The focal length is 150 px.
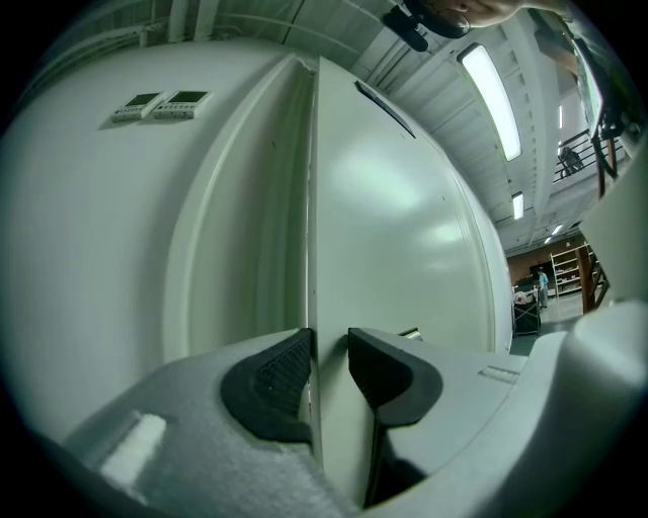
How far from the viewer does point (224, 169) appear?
131 mm

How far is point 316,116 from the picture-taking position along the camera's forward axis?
6.15 inches

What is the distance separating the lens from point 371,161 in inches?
7.24

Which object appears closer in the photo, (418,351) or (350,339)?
(418,351)

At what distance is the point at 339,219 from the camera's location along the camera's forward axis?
133 millimetres

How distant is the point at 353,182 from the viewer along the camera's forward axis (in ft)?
0.497

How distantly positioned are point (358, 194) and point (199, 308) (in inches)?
7.00

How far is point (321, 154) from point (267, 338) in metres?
0.169

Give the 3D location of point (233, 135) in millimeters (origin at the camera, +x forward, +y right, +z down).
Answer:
(144, -114, -152)

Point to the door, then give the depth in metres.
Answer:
(406, 212), 0.192 metres

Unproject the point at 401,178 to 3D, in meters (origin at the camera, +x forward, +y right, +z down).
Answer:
(0.218, 0.124, -0.128)

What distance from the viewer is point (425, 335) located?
6.02 inches

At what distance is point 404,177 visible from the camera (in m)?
0.226

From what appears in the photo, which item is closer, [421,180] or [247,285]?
[247,285]

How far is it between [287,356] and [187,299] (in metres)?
0.091

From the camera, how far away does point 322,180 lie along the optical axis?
134mm

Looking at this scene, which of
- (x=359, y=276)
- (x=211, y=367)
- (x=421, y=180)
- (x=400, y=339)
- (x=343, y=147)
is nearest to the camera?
(x=211, y=367)

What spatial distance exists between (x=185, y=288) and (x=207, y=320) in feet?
0.099
